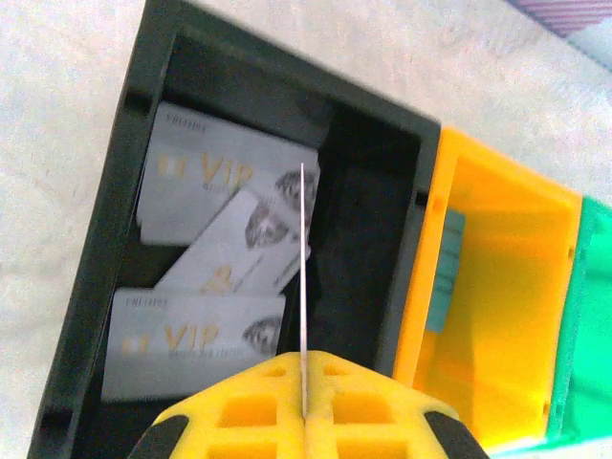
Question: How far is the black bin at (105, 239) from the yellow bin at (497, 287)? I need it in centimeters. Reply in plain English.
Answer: It comes to 23.0cm.

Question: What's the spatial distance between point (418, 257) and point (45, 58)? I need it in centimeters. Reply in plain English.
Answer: The distance is about 18.0cm.

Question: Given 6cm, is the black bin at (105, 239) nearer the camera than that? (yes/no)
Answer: No.

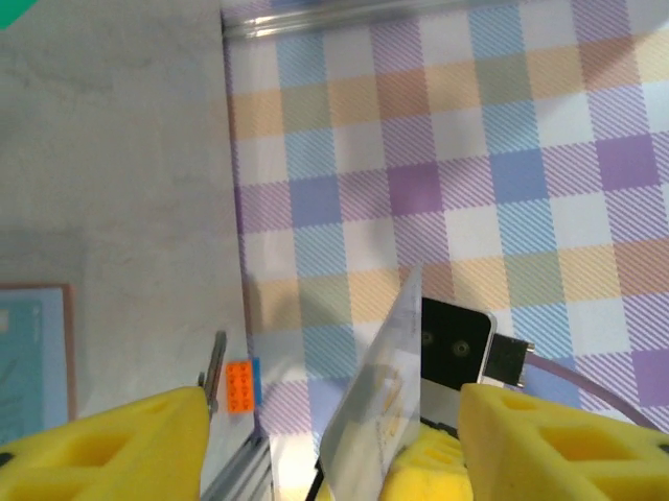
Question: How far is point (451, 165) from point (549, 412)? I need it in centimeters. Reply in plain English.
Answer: It comes to 68.5cm.

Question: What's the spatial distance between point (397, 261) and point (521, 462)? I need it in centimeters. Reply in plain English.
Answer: The distance is about 64.7cm.

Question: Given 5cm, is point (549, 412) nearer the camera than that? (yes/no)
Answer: No.

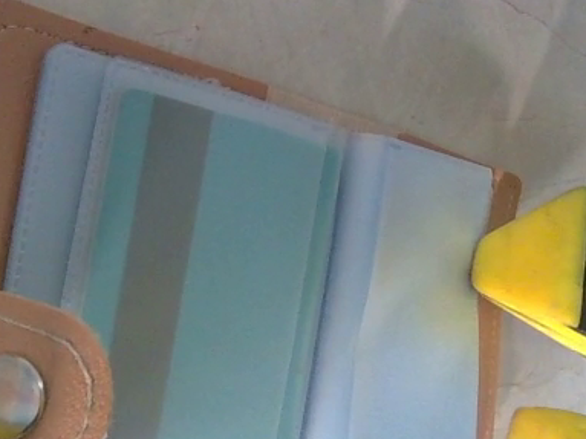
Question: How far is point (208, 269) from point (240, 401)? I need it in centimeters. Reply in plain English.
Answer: It comes to 2.9cm.

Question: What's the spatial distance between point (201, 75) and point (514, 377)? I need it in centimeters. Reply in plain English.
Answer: The distance is about 14.9cm.

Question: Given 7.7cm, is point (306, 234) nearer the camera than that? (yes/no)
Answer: No.

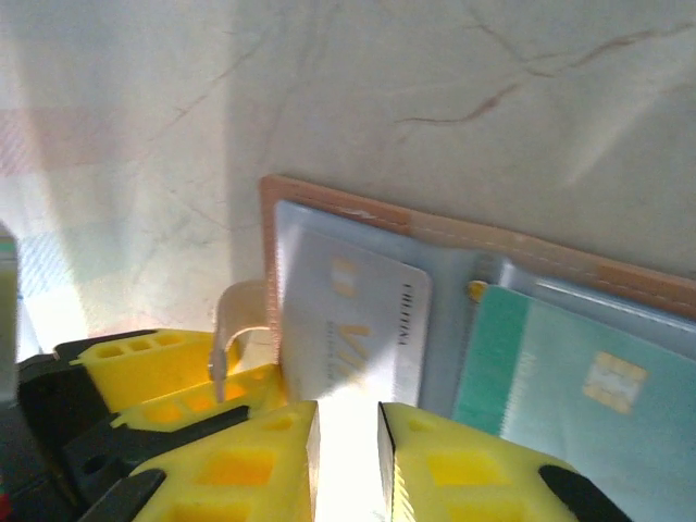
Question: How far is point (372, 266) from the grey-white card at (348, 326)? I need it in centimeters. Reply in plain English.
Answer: It comes to 2.3cm.

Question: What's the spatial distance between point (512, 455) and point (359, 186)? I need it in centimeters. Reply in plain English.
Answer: The distance is about 7.7cm.

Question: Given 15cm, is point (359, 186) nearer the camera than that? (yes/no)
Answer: Yes.

